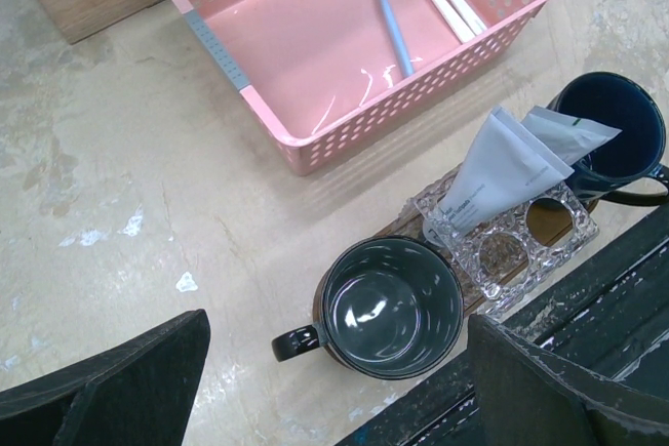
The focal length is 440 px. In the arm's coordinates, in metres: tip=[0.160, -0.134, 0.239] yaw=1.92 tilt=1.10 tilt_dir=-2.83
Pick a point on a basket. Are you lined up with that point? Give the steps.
Basket: pixel (303, 53)
Where the gripper would land if lowered vertically: (325, 340)
Gap right in the picture ≈ -0.028 m
Gap up in the picture ≈ 0.284 m
Picture right, in the arm's axes = (cos(yaw), sin(yaw)) = (cos(1.92), sin(1.92)) = (-0.342, 0.940)
Picture up, in the arm's axes = (-sin(yaw), cos(yaw)) = (-0.940, -0.342)
Move = gap right · picture right + gap up · picture up = -0.028 · (-0.342, 0.940) + 0.284 · (-0.940, -0.342) = (-0.257, -0.123) m
Target = tip + move = (0.160, -0.134) + (-0.257, -0.123) = (-0.097, -0.257) m
Distance to move = √((-0.257)² + (-0.123)²) = 0.285 m
Lined up (within 0.02 m)? 0.285 ≥ 0.02, so no
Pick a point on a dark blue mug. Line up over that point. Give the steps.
Dark blue mug: pixel (601, 97)
Where the gripper would land if lowered vertically: (325, 340)
Gap right in the picture ≈ 0.216 m
Gap up in the picture ≈ 0.195 m
Picture right, in the arm's axes = (cos(yaw), sin(yaw)) = (cos(1.92), sin(1.92)) = (-0.342, 0.940)
Picture up, in the arm's axes = (-sin(yaw), cos(yaw)) = (-0.940, -0.342)
Move = gap right · picture right + gap up · picture up = 0.216 · (-0.342, 0.940) + 0.195 · (-0.940, -0.342) = (-0.257, 0.136) m
Target = tip + move = (0.160, -0.134) + (-0.257, 0.136) = (-0.097, 0.002) m
Distance to move = √((-0.257)² + 0.136²) = 0.291 m
Lined up before the move (within 0.02 m)? 0.291 ≥ 0.02, so no
